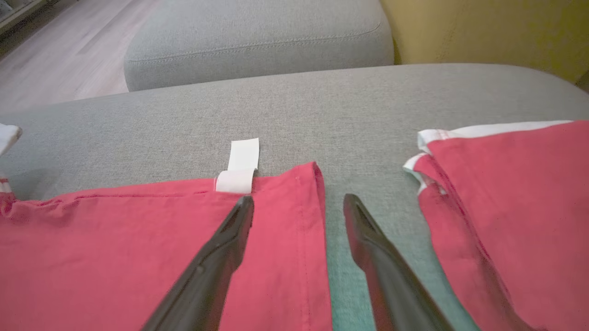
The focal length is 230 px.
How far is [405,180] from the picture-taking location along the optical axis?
0.547 feet

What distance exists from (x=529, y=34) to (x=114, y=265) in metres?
0.553

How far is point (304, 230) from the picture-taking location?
0.140 metres

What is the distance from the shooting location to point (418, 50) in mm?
392

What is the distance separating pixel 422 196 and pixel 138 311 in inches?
7.62

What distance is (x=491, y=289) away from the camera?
113mm

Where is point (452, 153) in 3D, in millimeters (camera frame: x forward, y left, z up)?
(142, -100, 19)

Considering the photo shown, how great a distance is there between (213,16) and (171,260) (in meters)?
0.474

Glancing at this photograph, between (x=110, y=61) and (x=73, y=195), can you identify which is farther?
(x=110, y=61)

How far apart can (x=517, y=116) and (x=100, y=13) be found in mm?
2573

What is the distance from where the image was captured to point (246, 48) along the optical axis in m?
0.399

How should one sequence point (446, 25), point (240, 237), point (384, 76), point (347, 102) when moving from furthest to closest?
point (446, 25) > point (384, 76) > point (347, 102) > point (240, 237)

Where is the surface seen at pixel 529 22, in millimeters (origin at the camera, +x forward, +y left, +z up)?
(290, -327, 224)

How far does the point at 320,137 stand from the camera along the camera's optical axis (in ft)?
0.650

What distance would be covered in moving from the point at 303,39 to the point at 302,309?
16.44 inches

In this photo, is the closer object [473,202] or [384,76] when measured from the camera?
[473,202]

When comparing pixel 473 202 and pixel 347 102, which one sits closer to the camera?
pixel 473 202

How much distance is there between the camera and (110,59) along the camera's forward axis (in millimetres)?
1185

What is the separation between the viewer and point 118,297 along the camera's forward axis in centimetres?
13.7

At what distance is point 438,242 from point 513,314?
4.6 centimetres

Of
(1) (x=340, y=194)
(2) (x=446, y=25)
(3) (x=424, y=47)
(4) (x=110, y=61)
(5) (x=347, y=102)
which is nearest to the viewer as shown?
(1) (x=340, y=194)

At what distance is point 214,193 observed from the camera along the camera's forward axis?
0.164 meters

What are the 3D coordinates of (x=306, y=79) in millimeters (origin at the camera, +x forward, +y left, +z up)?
(269, -14, 124)
